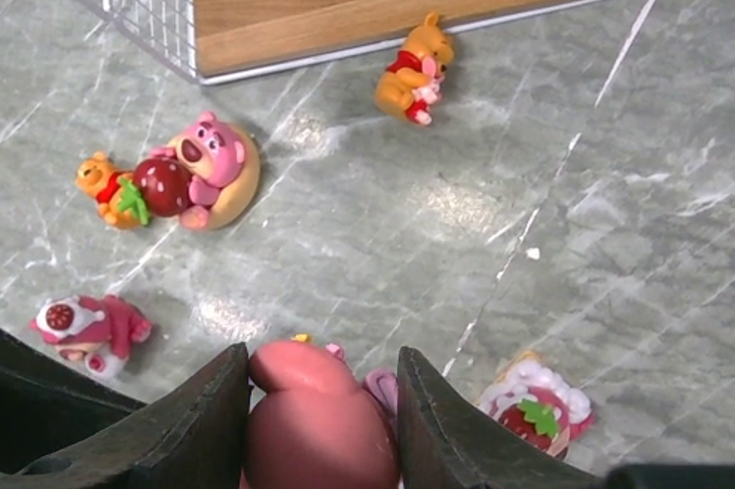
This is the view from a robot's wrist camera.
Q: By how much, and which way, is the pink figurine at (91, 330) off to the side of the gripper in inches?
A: left: 5.0 in
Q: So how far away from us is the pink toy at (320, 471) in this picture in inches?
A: 4.9 in
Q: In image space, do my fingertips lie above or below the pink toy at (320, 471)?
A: above
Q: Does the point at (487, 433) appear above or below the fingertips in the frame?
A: below
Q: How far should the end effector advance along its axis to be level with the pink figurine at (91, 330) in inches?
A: 3.8 in
